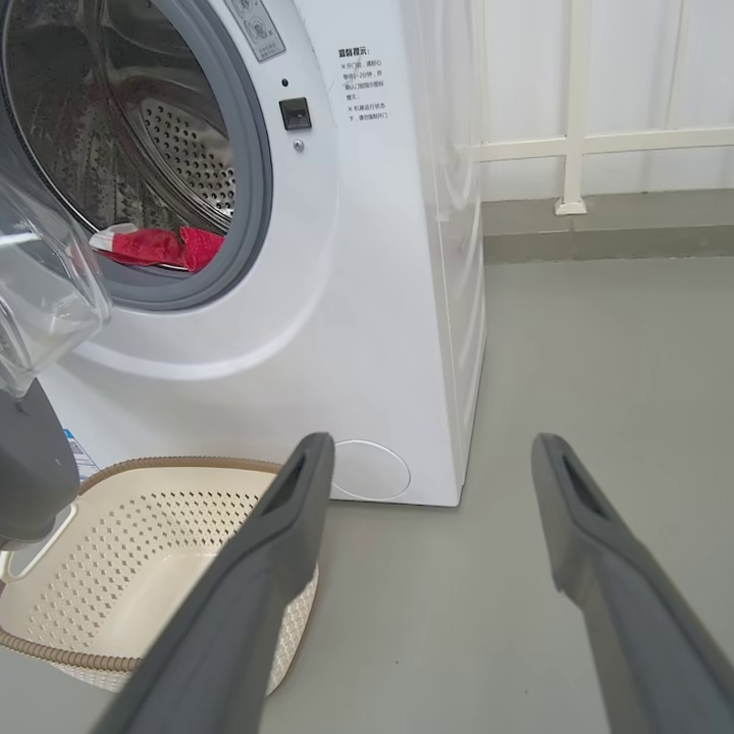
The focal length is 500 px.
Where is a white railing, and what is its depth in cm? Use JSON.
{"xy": [577, 144], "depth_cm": 121.6}
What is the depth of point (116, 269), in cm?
56.5
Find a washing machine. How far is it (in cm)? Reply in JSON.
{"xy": [260, 120], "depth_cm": 40.8}
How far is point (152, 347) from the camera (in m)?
0.581
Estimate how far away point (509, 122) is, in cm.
124.3
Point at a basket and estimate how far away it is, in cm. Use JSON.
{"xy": [79, 610], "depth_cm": 57.1}
